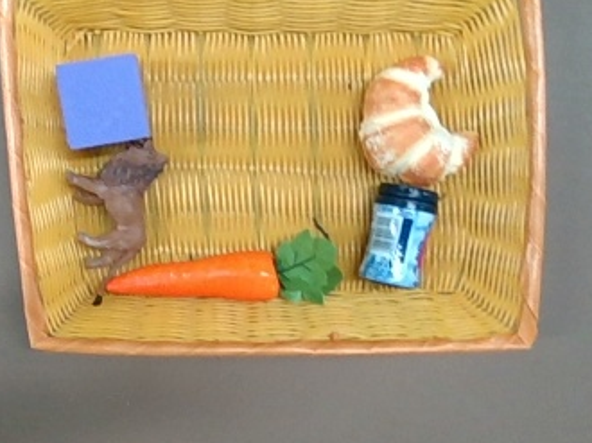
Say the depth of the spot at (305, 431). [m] about 0.595 meters
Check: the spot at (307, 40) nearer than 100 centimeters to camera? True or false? true
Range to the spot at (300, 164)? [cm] about 58.0 centimeters
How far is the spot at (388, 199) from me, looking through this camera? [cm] about 55.8 centimeters
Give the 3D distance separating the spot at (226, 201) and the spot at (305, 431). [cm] about 21.0 centimeters
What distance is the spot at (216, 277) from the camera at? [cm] about 55.4 centimeters
